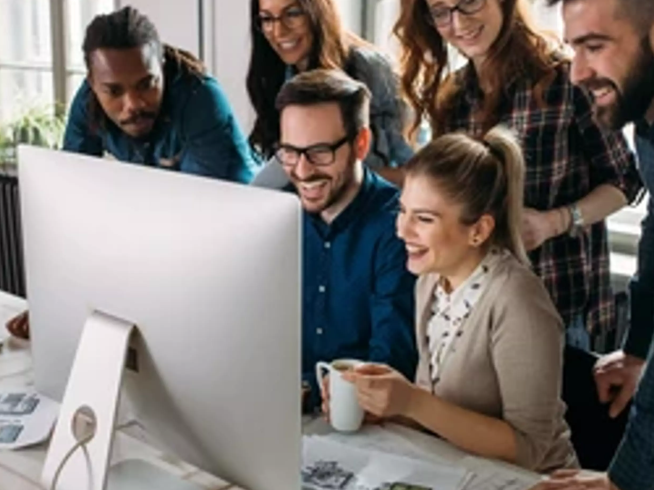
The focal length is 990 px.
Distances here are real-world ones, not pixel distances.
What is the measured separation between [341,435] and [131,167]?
0.53 metres

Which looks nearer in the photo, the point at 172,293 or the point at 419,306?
the point at 172,293

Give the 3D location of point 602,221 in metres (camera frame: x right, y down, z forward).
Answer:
(0.56, -0.05, 2.01)

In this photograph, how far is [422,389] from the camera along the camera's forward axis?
1380 mm

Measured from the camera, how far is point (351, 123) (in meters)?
1.65

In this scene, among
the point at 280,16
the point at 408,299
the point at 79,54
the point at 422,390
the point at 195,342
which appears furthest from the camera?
the point at 79,54

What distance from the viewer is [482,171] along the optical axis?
1476mm

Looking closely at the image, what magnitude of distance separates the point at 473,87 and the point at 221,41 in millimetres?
1426

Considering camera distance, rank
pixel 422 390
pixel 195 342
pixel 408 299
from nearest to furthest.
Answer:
1. pixel 195 342
2. pixel 422 390
3. pixel 408 299

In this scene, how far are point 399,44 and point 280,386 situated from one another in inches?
47.6

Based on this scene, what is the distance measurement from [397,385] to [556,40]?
929mm

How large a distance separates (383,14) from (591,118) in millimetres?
1319

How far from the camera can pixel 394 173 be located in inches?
80.9

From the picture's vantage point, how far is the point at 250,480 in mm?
1101

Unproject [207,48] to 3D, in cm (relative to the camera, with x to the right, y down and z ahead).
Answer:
(-39, -64, 326)

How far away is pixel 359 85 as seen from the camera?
172 centimetres

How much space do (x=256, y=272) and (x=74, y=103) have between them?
4.49 ft

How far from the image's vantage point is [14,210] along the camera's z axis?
12.9 ft

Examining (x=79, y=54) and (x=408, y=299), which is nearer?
(x=408, y=299)

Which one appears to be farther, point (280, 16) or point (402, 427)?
point (280, 16)

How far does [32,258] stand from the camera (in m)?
1.28

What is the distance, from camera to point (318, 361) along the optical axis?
67.6 inches

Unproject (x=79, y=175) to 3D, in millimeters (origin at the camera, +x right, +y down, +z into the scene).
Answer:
(-290, -81, 1163)
